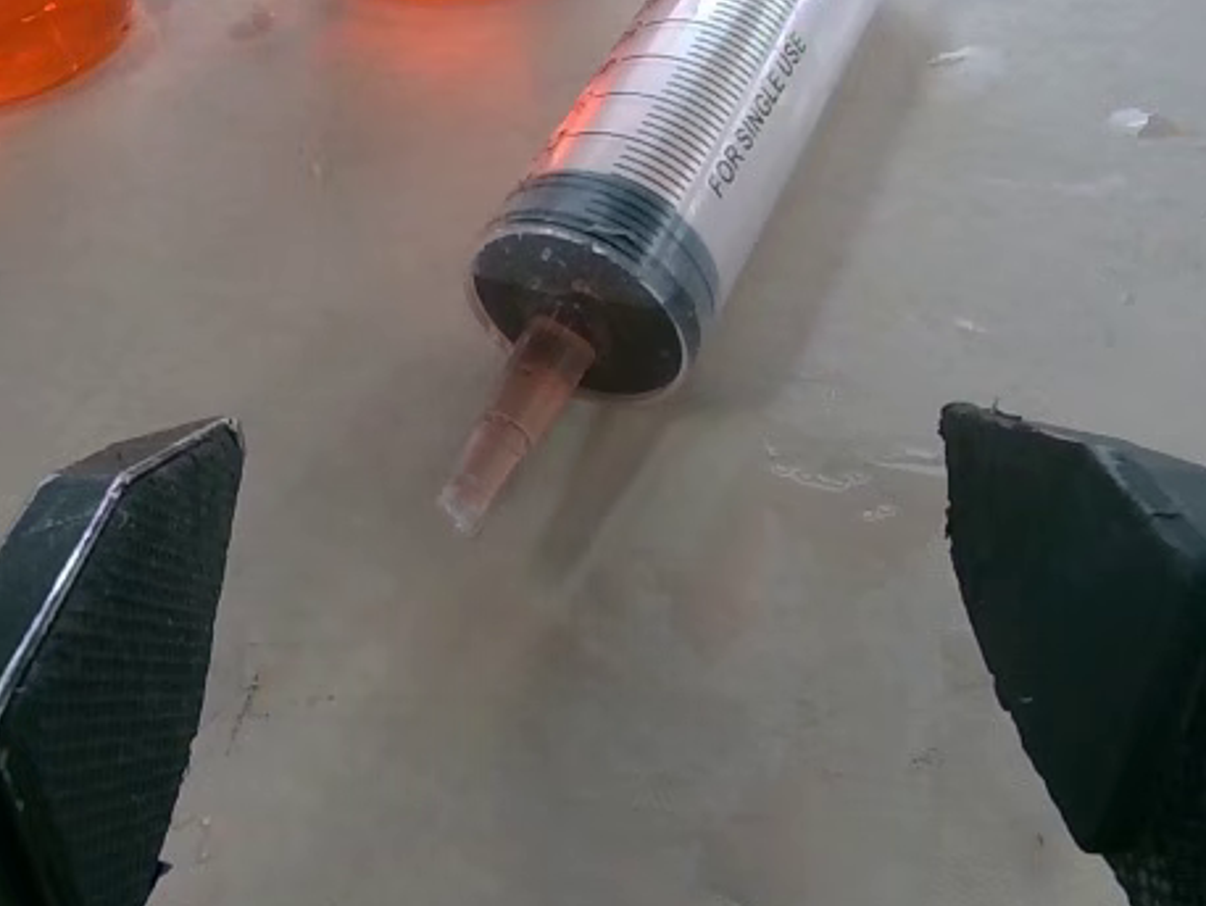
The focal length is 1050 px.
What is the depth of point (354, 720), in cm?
13.0
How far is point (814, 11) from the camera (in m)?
0.176
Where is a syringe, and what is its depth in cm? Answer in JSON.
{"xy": [606, 264], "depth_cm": 14.2}
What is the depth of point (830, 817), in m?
0.114
